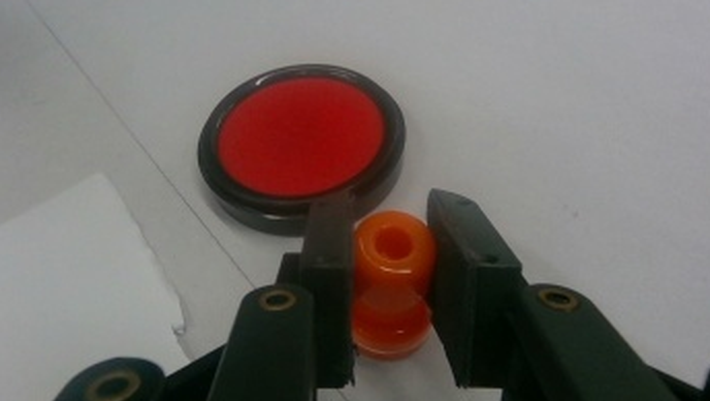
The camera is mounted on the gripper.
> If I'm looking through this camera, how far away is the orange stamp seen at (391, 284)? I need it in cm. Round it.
about 8 cm
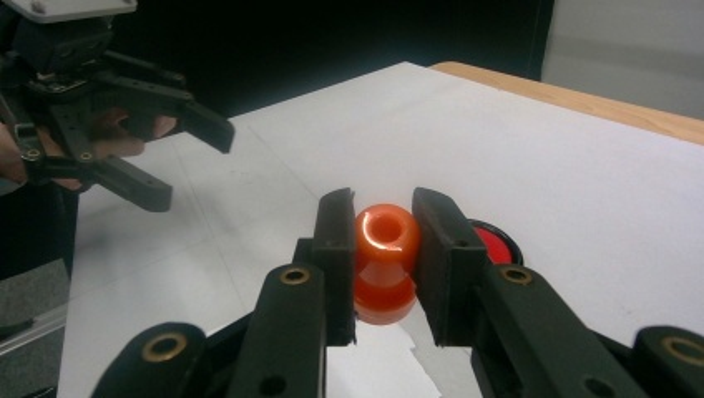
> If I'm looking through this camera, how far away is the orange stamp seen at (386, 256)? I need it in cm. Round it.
about 8 cm
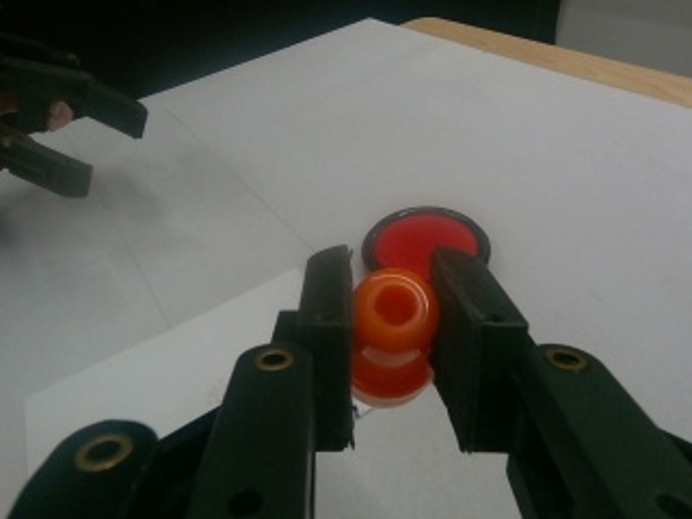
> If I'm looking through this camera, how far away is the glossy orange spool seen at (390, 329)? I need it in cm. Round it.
about 9 cm
